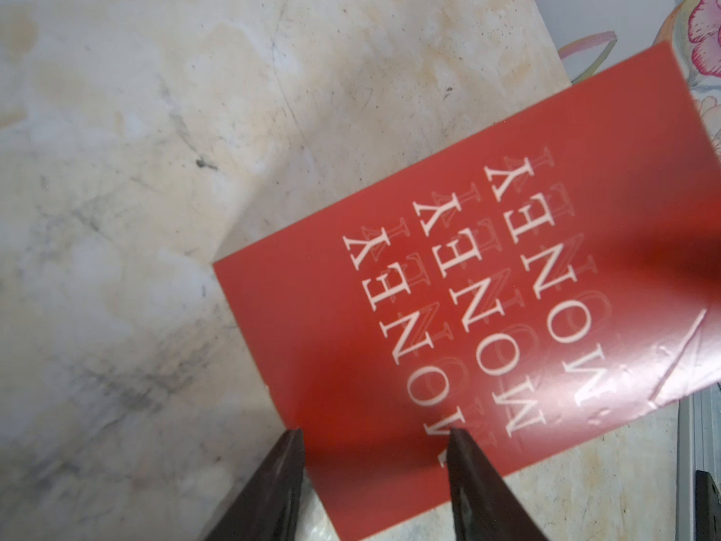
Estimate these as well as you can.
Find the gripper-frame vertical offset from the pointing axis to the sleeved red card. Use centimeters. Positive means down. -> -3.9
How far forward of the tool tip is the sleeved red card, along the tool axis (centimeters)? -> 1.8
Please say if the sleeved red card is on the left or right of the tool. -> right
